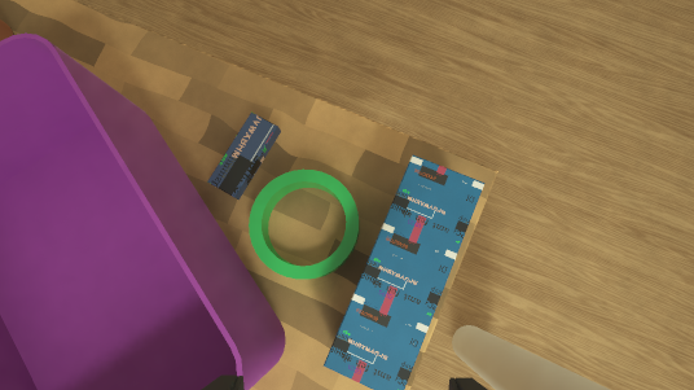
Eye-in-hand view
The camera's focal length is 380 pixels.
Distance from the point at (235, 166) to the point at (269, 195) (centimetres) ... 5
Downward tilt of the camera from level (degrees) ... 77
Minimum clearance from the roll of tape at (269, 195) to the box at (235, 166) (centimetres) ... 2
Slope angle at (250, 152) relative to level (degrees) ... 1
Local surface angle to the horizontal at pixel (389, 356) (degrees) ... 0
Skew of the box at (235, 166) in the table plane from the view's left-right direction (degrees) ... 60
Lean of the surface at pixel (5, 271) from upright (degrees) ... 90
